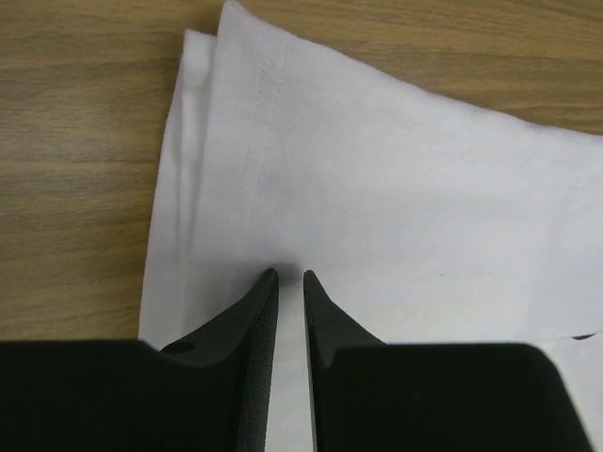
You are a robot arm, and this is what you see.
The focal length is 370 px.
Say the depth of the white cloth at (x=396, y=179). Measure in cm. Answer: around 16.1cm
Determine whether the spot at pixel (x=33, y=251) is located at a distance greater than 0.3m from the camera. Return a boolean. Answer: false
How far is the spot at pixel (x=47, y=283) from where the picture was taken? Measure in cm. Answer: around 12.5cm
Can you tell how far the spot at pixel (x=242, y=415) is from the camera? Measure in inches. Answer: around 2.7in
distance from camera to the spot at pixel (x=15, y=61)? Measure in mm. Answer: around 107mm
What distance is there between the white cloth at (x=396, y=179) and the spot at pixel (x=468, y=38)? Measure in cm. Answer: around 6.7cm
